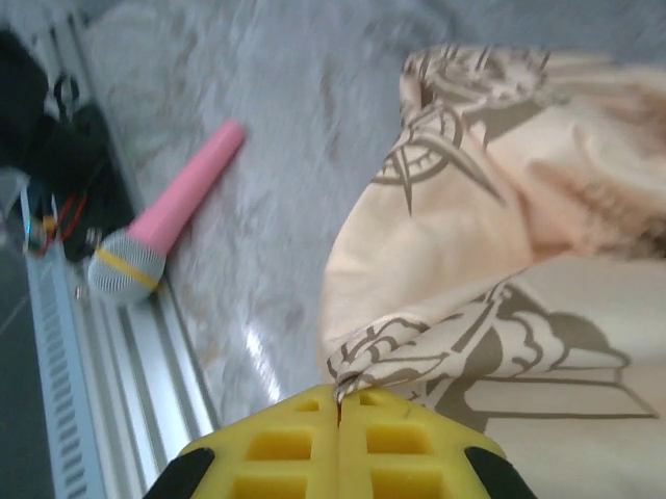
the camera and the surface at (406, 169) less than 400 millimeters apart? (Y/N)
Y
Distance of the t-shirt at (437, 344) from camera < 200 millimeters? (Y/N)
Y
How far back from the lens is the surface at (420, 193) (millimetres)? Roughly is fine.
From the lens, the surface at (420, 193) is about 160 millimeters away.
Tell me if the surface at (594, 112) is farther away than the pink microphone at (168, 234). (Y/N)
N
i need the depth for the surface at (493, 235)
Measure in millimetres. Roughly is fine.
The estimated depth of the surface at (493, 235) from the camera is 168 millimeters.
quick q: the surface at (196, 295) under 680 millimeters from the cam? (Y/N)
Y
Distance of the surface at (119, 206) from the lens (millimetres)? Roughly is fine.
The z-distance from the camera to the surface at (119, 206) is 376 millimeters.
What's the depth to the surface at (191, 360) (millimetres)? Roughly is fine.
Measured from the camera, the surface at (191, 360) is 298 millimeters away.
